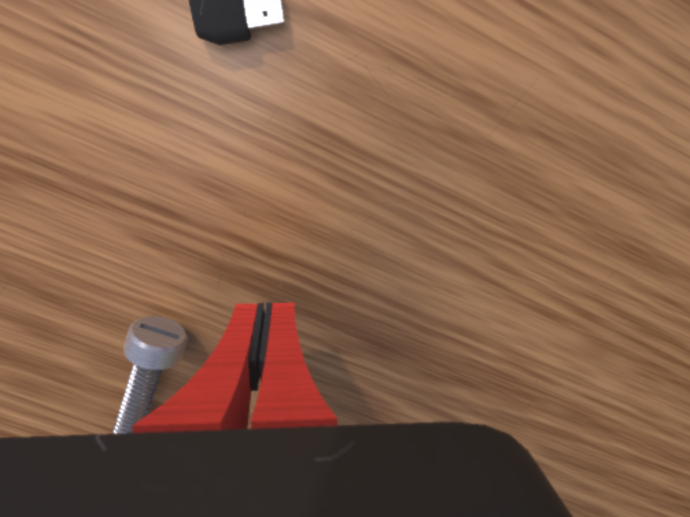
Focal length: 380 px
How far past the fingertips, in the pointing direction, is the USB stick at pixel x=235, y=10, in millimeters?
32 mm
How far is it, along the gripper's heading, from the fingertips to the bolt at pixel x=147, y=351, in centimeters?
1.4 cm
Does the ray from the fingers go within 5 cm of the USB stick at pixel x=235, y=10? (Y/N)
N
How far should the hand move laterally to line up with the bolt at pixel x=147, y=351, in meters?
Left 0.046 m
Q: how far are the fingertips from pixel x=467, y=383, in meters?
0.110 m
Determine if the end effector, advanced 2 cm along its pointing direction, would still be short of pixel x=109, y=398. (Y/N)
Y
